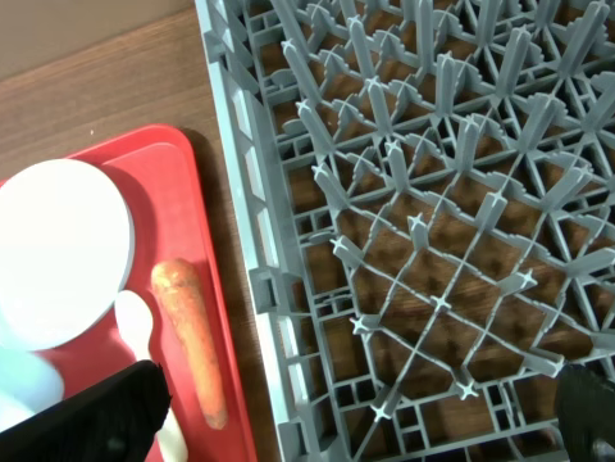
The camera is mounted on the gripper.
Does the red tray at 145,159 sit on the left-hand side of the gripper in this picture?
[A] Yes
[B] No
A

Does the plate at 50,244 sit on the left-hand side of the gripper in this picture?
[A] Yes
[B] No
A

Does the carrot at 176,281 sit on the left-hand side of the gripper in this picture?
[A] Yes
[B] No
A

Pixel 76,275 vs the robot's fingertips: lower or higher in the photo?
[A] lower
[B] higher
B

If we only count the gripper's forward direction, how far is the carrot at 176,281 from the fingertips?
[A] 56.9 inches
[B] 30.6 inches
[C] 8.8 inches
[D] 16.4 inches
C

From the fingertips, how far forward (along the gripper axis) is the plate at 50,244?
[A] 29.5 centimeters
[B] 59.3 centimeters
A

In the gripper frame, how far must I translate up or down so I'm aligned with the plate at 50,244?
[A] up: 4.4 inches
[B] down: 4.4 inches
B

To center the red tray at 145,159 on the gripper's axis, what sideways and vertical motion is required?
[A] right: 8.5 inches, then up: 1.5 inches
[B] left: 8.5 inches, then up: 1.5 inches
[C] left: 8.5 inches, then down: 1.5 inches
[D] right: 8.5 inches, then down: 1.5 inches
C

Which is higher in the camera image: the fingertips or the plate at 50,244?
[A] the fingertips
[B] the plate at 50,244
B

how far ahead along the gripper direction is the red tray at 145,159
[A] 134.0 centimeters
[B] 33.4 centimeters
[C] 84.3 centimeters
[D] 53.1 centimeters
B

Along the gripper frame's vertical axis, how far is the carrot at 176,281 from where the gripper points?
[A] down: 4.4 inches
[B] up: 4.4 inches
A

